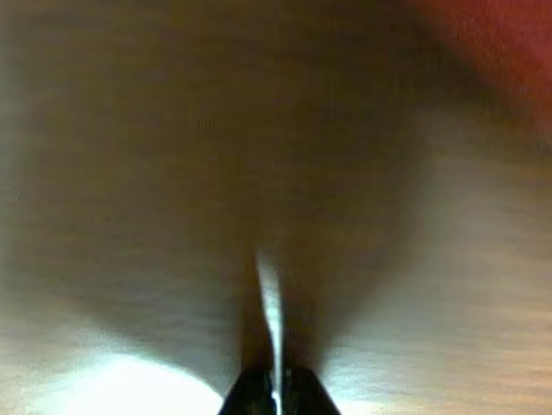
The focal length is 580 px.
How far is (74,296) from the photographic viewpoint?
0.09 meters

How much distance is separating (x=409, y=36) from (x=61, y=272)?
0.192ft

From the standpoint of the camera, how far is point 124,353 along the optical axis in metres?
0.09

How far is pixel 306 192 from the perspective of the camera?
8.2cm

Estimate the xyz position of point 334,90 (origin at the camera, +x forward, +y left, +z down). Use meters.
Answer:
(0.076, -0.008, -0.015)

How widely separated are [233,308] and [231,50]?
1.52 inches

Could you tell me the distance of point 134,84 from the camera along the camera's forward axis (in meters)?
0.07

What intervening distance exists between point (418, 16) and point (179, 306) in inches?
2.09

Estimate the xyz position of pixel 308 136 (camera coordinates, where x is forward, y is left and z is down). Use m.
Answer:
(0.079, -0.004, -0.010)

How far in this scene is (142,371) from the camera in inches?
3.65

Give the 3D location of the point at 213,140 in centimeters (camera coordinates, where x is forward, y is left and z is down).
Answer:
(7.8, 0.8, -0.9)

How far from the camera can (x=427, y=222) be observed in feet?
0.28

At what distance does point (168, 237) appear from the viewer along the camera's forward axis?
8.3cm

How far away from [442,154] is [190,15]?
0.04 m

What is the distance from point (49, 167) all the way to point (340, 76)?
4.0 cm

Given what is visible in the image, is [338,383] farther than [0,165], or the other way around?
[338,383]

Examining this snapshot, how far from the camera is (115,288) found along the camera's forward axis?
86 millimetres

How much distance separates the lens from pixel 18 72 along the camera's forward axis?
2.83 inches

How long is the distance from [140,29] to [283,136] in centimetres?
2.3
